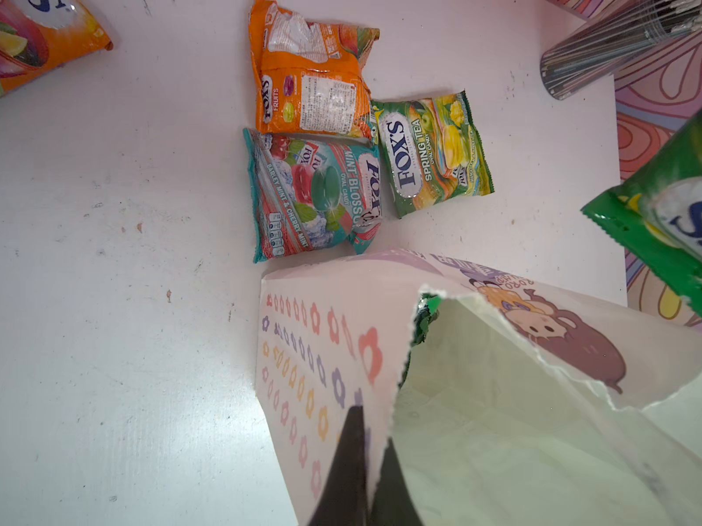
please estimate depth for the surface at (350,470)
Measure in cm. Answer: 7.0 cm
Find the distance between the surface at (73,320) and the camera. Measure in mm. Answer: 256 mm
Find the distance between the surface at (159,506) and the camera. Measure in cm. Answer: 27.4 cm
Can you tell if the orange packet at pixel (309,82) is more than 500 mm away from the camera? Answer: no
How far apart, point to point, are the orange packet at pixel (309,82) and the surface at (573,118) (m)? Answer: 0.512 m
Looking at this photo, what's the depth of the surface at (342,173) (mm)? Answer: 312 mm
